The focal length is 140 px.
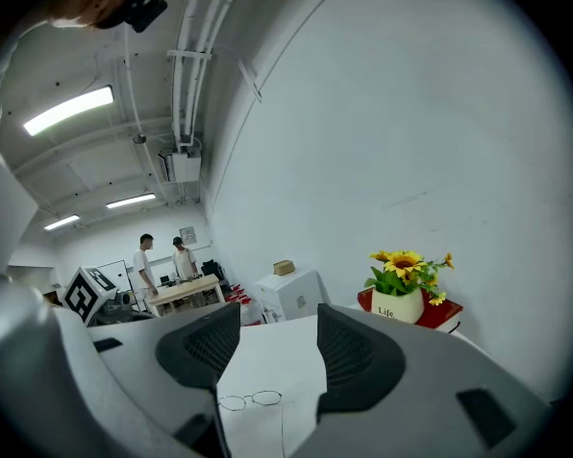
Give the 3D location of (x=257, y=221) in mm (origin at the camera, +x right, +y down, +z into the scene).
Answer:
(-278, -74, 1354)

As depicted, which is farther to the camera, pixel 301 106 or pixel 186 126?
pixel 186 126

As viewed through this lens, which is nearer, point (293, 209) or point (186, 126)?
point (293, 209)

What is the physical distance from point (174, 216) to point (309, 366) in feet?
16.80

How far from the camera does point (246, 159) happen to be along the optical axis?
126.3 cm

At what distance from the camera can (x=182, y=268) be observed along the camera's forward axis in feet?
8.20

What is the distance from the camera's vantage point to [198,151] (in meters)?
2.25

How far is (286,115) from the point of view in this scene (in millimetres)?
742

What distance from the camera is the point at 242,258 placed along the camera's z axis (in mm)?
2014

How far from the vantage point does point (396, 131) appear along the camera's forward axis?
371 millimetres

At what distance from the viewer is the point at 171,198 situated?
3.62m

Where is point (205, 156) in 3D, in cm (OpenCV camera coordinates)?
(-169.3, -153.7, 262.8)

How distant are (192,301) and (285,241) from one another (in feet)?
9.66

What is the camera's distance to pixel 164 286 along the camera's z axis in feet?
9.77

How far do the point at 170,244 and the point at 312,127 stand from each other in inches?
189.44

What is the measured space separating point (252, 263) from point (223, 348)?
5.664 feet

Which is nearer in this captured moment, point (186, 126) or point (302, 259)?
point (302, 259)
